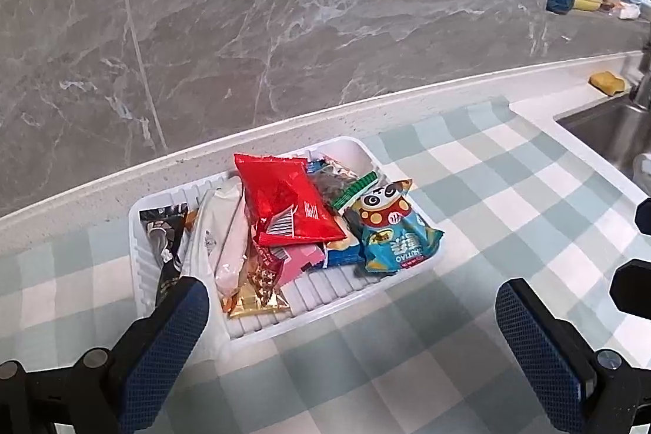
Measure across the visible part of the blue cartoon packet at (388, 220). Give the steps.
Physical size ~ 9.0 cm
Edge pixels: (374, 188), (410, 267)
Size in pixels = sqrt((410 - 374)**2 + (267 - 188)**2) = 87 px
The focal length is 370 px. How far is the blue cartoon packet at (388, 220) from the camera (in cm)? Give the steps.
Depth = focal length * physical size / size in pixels = 370 * 9.0 / 87 = 38.3 cm
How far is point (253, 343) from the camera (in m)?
0.31
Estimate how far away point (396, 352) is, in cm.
30.8
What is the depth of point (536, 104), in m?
0.70
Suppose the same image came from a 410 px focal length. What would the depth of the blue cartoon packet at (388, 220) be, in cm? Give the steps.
Depth = focal length * physical size / size in pixels = 410 * 9.0 / 87 = 42.4 cm
